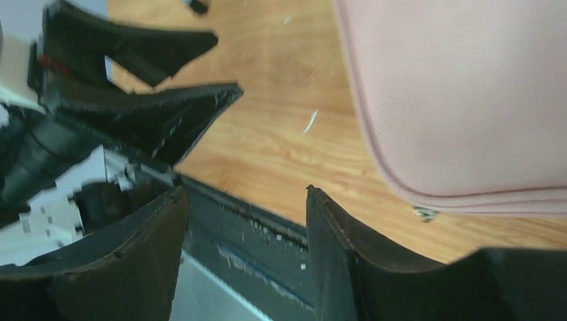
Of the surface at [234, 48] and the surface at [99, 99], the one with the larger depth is the surface at [234, 48].
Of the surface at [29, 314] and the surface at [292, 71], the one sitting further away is the surface at [292, 71].
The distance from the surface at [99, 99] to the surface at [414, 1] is 176 mm.
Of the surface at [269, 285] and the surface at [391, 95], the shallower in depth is the surface at [391, 95].
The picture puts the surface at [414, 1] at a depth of 158 mm.
